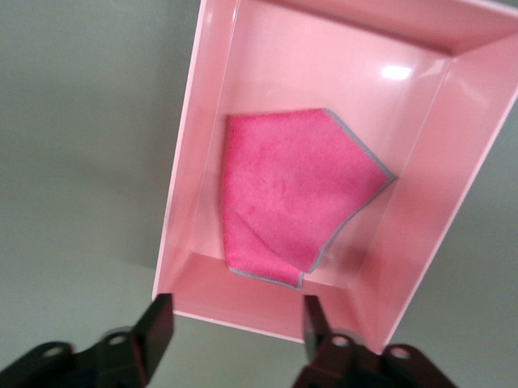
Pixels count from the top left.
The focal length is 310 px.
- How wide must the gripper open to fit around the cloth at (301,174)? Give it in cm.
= 20
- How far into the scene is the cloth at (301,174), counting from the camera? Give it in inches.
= 14
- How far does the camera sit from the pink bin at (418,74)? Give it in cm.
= 32
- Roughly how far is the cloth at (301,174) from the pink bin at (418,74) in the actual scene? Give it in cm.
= 16
